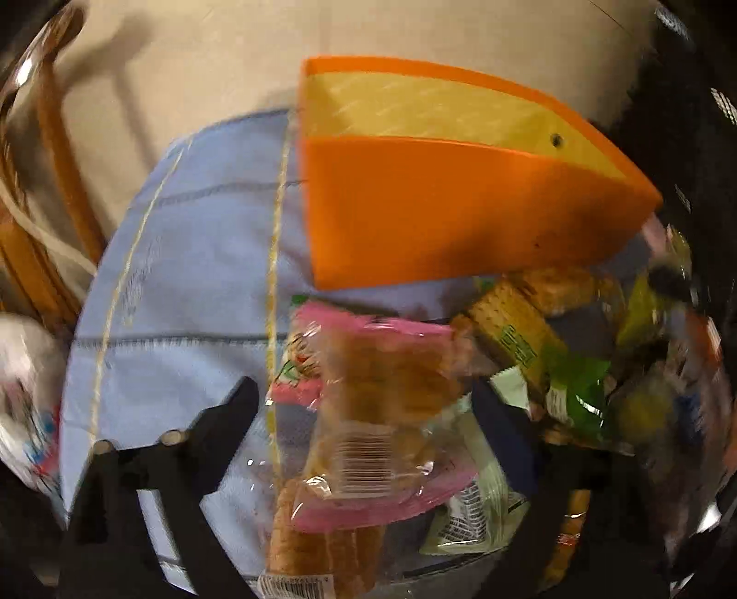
(1) From where this photo was taken, how far away is the point at [320, 243]? (Unit: centimeters) Say it as you would aloud.
Solution: Fifteen centimetres
(2) Compute the norm of the vector from the point at [143, 343] to the point at [400, 441]. (Unit: centimeters) Say it as you would aloud.
Solution: Eighteen centimetres
(3) Now determine: the point at [180, 201] or the point at [362, 138], which is farther from the camera?
Solution: The point at [180, 201]
(4) The point at [270, 176] and the point at [520, 238]: which of them is farther from the lens?
Solution: The point at [270, 176]
